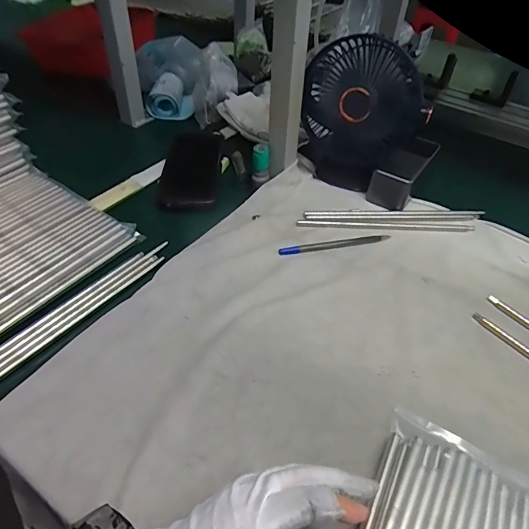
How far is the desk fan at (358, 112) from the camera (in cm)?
54.4
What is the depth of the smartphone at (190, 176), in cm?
58.1
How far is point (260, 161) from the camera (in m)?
0.55
